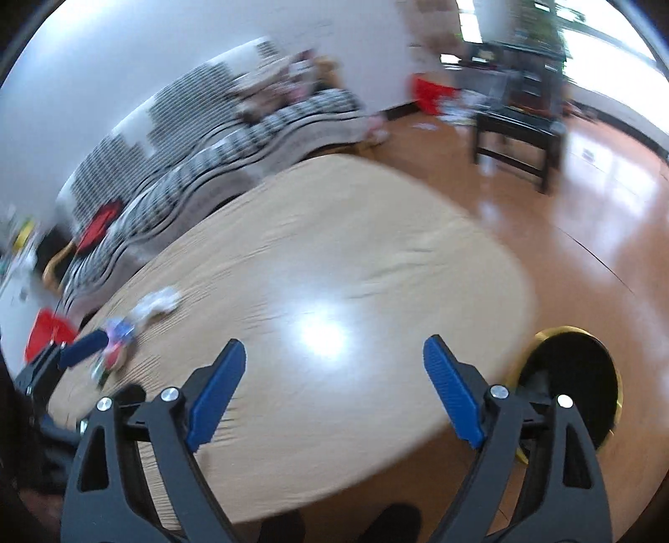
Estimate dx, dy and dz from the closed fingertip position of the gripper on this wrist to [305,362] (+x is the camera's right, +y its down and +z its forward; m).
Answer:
(-0.028, 0.044, 0.092)

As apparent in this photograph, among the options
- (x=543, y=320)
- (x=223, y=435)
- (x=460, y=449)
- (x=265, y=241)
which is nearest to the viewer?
(x=223, y=435)

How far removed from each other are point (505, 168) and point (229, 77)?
58.48 inches

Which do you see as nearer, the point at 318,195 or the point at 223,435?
the point at 223,435

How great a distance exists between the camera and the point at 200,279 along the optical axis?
0.36 m

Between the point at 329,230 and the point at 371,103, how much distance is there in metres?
1.74

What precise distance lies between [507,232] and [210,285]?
0.90m

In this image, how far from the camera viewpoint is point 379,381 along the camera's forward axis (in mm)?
190

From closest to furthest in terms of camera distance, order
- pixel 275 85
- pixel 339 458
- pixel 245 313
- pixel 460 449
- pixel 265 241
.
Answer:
pixel 339 458 → pixel 245 313 → pixel 265 241 → pixel 460 449 → pixel 275 85

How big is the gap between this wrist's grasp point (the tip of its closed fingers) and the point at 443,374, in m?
0.06

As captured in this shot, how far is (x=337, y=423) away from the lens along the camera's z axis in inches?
6.95

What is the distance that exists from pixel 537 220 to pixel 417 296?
2.906 ft

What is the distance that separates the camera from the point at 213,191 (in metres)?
0.80

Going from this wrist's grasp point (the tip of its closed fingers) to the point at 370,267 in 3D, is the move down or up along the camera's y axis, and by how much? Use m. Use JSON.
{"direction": "up", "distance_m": 0.043}

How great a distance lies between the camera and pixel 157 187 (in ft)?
2.79

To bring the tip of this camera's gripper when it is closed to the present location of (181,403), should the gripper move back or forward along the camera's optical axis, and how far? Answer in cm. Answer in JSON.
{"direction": "back", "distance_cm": 6.4}

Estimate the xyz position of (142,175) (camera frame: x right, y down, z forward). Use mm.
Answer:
(-1025, -523, 1005)

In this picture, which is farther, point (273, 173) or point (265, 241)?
point (273, 173)

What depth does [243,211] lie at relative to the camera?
452 mm

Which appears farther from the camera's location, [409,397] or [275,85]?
[275,85]

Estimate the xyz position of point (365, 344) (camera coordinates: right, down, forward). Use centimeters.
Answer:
(2.6, 6.1, 21.4)

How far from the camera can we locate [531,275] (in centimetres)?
62.5

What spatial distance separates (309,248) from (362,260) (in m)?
0.08

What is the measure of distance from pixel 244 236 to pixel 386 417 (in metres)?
0.34

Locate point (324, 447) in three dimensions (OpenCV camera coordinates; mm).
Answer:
(-8, 135, 166)

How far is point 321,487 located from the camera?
0.14 meters

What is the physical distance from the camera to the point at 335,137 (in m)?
0.87
